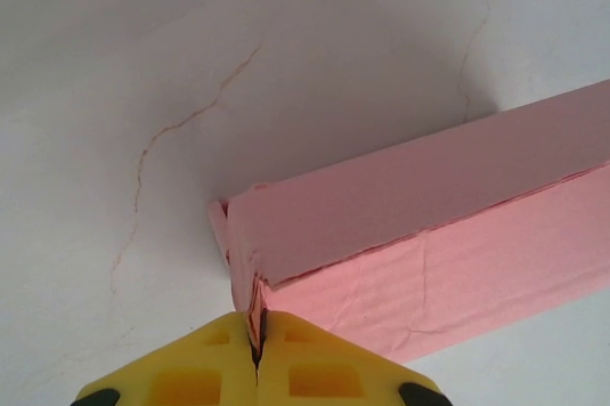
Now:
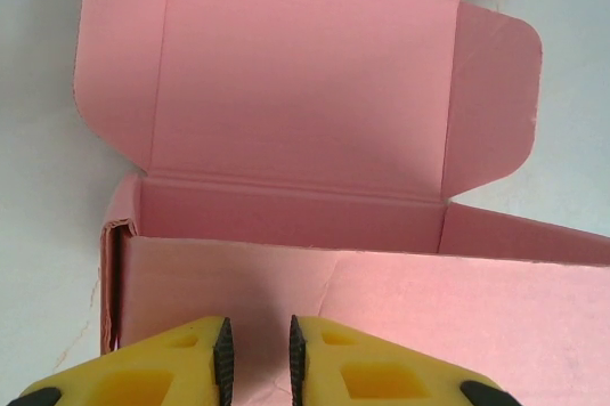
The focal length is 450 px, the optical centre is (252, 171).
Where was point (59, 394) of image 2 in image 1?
on the gripper
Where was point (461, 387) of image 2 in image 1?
on the gripper
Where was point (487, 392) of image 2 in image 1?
on the gripper
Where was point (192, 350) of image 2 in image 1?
on the gripper
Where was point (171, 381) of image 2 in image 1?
on the gripper
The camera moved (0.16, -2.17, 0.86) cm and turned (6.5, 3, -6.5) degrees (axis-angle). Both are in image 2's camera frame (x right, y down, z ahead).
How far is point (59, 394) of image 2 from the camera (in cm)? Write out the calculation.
Same point in image 1: it moves with the camera, so can't triangulate
Depth by eye ≈ 6.2 cm
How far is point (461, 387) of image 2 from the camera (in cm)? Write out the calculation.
Same point in image 1: it moves with the camera, so can't triangulate
Depth by eye ≈ 6.2 cm
